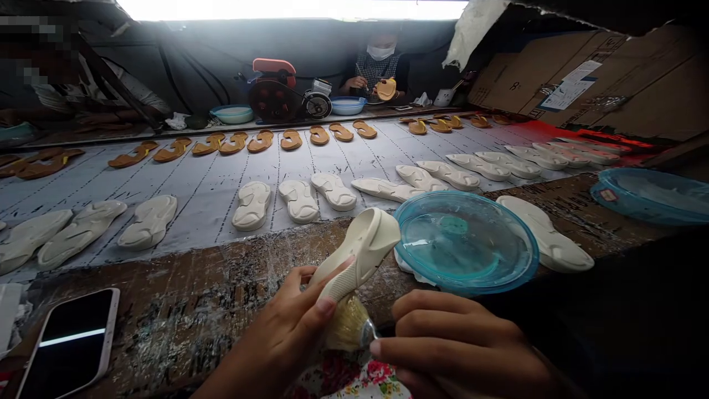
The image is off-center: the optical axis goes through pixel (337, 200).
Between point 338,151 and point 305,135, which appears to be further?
point 305,135

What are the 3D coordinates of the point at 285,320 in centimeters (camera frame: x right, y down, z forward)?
(-4.1, 12.6, 14.0)

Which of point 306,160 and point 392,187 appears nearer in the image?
point 392,187

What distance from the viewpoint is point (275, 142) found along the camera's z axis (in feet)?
2.718

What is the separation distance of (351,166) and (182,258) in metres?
0.582

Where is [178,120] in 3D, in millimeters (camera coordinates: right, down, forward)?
(-793, -525, 883)

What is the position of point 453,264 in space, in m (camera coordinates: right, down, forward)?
(0.218, 0.161, 0.331)

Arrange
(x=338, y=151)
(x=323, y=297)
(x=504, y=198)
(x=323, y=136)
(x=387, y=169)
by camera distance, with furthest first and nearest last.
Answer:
(x=323, y=136) > (x=338, y=151) > (x=387, y=169) > (x=504, y=198) > (x=323, y=297)

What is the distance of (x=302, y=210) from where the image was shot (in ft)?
1.489

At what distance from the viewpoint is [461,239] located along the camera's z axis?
0.356 meters

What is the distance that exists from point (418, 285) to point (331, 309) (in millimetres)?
251

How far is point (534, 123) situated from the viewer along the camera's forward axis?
0.970m

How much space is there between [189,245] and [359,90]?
58.85 inches

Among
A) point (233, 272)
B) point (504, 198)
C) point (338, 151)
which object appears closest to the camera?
point (233, 272)

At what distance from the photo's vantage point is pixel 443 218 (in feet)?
1.295

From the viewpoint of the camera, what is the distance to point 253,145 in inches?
31.34

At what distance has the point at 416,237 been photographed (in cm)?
37.9

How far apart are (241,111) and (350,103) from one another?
63.1 cm

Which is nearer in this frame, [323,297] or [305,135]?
[323,297]

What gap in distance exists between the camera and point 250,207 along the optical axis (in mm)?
477

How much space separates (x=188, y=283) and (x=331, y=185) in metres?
0.422

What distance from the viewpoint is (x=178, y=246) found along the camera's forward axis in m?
0.418

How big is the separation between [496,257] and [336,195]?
0.374m
